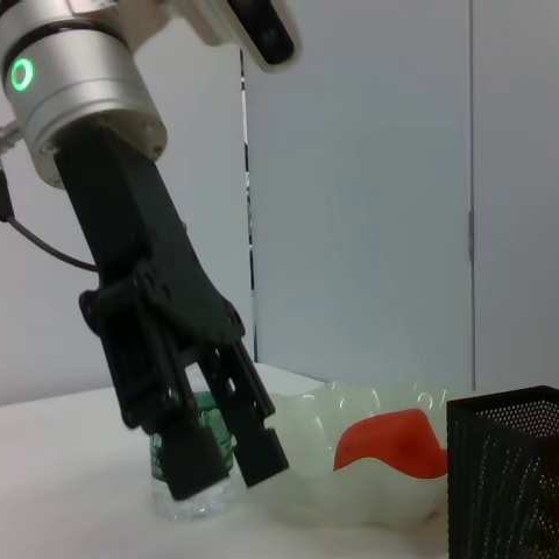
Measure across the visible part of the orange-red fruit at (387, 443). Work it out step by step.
True span ≈ 7.3 cm
Opposite edges: (338, 443), (438, 443)
Span in pixels = 438 - 338 = 100 px
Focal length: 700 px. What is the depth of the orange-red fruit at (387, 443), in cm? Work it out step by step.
Distance = focal length · true span / span in pixels = 700 · 7.3 / 100 = 51.1 cm
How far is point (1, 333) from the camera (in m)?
0.836
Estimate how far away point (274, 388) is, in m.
0.858
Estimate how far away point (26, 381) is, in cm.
85.6
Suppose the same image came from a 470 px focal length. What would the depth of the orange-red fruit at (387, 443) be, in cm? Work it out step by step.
Distance = focal length · true span / span in pixels = 470 · 7.3 / 100 = 34.3 cm
